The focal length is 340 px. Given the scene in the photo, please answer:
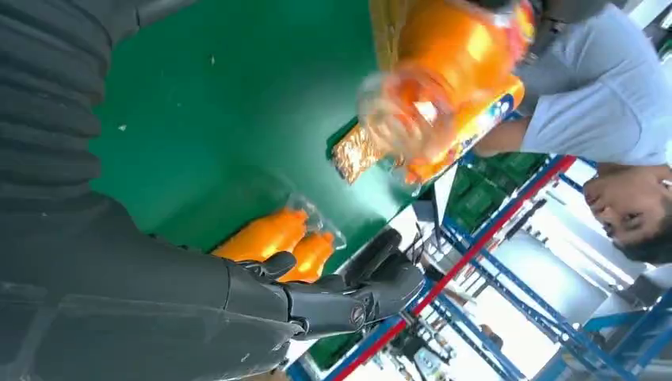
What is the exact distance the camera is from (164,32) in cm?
23.4

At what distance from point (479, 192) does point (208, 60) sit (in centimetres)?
260.6

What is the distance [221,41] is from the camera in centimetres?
26.6

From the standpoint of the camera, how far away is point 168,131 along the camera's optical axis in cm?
28.9

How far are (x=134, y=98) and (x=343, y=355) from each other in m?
2.33

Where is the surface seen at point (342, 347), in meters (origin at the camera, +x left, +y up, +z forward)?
(-0.044, -1.017, 2.255)

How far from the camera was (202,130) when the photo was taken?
0.31 m

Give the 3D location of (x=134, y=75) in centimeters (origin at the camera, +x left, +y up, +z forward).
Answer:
(14.3, 8.3, 24.1)

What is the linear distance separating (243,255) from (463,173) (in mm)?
2549

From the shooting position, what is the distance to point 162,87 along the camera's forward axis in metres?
0.26

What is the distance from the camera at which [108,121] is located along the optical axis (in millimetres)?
251

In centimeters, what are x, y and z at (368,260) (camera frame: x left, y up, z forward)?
(-8.0, -16.8, 85.2)

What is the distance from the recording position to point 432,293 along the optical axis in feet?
7.34

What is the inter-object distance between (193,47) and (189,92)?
1.50 inches

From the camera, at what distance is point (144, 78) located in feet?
0.81

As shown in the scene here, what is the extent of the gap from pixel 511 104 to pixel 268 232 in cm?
49.5

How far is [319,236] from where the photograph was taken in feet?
1.87

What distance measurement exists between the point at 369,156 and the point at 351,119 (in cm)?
10.0
